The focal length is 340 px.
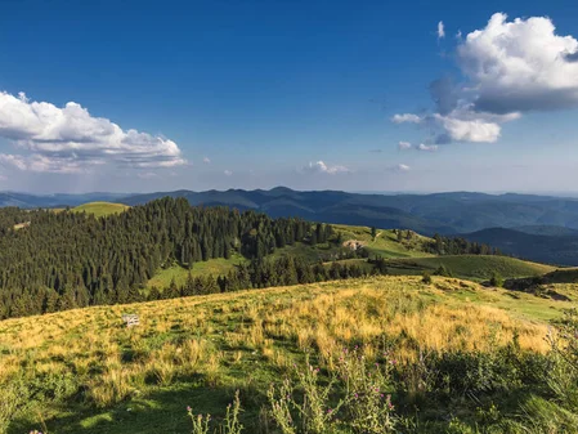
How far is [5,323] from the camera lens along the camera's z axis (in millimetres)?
26842

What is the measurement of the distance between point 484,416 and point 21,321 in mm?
34795

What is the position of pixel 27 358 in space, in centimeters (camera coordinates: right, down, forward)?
(-961, 527, 1208)

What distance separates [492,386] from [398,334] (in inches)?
186

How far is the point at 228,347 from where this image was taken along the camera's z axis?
11403 mm

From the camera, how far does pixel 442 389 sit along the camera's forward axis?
21.3 ft

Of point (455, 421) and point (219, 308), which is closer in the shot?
point (455, 421)

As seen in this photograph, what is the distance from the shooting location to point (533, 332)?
1211cm

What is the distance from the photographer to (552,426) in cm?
386

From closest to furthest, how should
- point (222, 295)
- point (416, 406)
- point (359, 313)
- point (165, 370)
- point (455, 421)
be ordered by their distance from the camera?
1. point (455, 421)
2. point (416, 406)
3. point (165, 370)
4. point (359, 313)
5. point (222, 295)

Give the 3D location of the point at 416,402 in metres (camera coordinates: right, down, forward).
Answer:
(2.32, 3.42, 6.20)

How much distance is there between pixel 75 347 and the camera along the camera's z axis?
44.0ft

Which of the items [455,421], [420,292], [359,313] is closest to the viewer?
[455,421]

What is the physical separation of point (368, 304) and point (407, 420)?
11642 mm

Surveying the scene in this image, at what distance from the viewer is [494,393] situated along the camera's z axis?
5.86 meters

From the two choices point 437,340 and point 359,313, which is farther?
point 359,313

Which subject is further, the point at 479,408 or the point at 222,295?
the point at 222,295

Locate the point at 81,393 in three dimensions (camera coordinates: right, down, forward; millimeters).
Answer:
(-5323, 4567, 8465)

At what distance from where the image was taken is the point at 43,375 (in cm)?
1027

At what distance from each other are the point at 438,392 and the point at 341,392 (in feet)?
6.10

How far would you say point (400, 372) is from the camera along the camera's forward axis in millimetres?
7730

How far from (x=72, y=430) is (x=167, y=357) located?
354 centimetres

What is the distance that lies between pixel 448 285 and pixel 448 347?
881 inches
